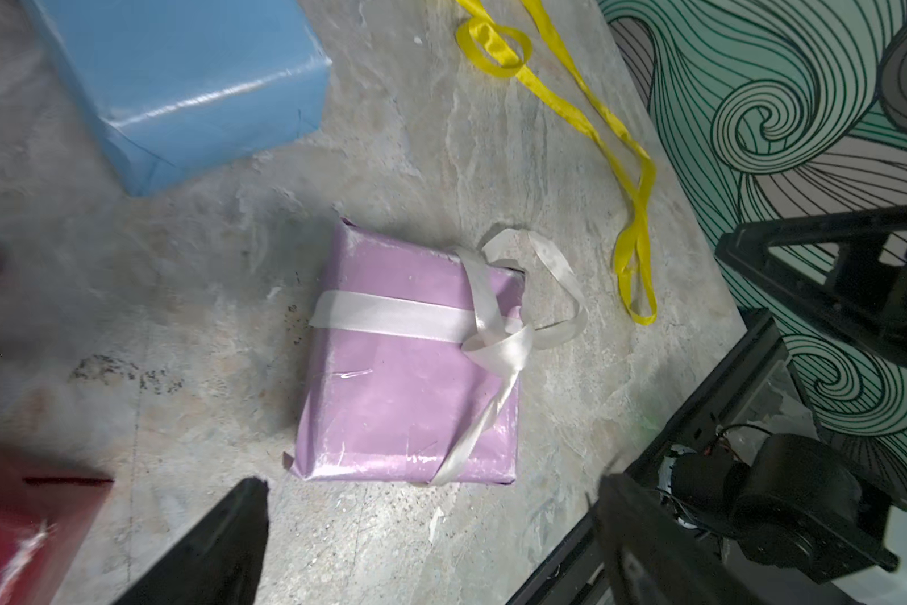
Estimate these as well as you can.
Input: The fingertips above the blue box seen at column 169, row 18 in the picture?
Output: no
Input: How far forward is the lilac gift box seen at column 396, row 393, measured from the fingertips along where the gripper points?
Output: 105 mm
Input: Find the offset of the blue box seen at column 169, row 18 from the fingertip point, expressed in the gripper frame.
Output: 145 mm to the left / 110 mm up / 185 mm forward
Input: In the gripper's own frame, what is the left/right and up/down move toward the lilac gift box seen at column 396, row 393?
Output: 21 mm to the left / 70 mm down
